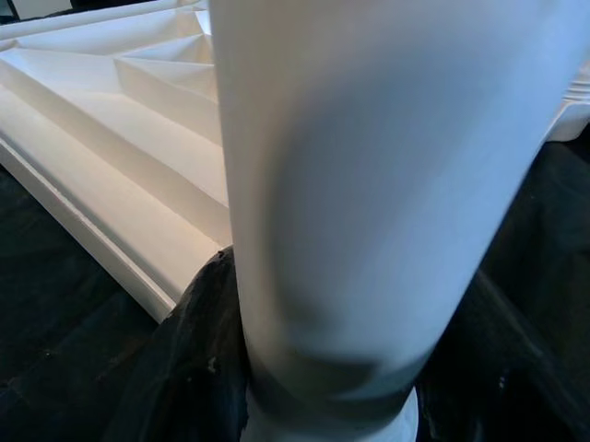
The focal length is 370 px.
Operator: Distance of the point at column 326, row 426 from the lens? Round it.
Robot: 6 cm
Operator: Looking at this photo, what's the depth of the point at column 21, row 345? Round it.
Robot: 14 cm
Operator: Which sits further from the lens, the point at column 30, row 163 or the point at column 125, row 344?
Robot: the point at column 30, row 163
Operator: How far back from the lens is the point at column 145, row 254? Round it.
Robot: 14 cm
